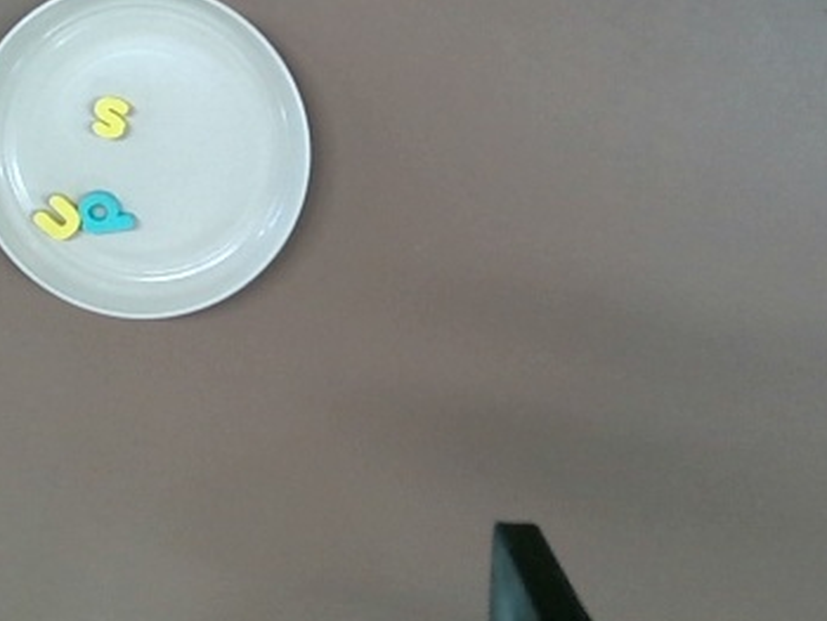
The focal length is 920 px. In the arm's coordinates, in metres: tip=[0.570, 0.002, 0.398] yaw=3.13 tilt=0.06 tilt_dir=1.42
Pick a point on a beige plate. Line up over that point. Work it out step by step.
Beige plate: at (216, 112)
Going straight down, the gripper lands at: (273, 192)
Gap right in the picture ≈ -0.034 m
Gap up in the picture ≈ 0.049 m
Picture right, in the arm's axes = (cos(yaw), sin(yaw)) = (cos(3.13), sin(3.13)) = (-1.000, 0.012)
Picture up, in the arm's axes = (-sin(yaw), cos(yaw)) = (-0.012, -1.000)
Move = gap right × picture right + gap up × picture up = -0.034 × (-1.000, 0.012) + 0.049 × (-0.012, -1.000) = (0.033, -0.049) m
New position = tip + move = (0.570, 0.002) + (0.033, -0.049) = (0.603, -0.047) m
Length of the move = √(0.033² + (-0.049)²) = 0.059 m
Already lined up (within 0.02 m)? 0.059 ≥ 0.02, so no
